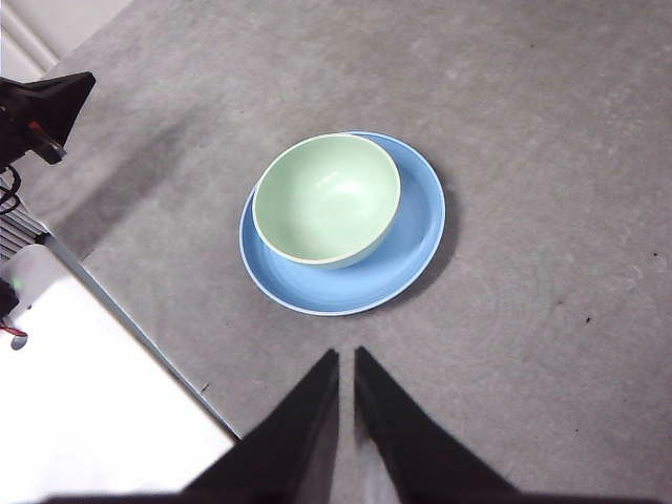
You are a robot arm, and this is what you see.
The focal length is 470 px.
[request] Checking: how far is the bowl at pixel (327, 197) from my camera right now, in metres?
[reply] 0.472
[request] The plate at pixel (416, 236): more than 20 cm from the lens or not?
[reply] Yes
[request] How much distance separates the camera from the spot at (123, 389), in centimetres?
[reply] 44.4
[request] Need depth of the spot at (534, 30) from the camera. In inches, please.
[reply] 20.8
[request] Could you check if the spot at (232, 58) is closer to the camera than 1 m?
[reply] Yes
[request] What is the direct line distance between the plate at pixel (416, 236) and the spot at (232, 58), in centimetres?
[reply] 37.0
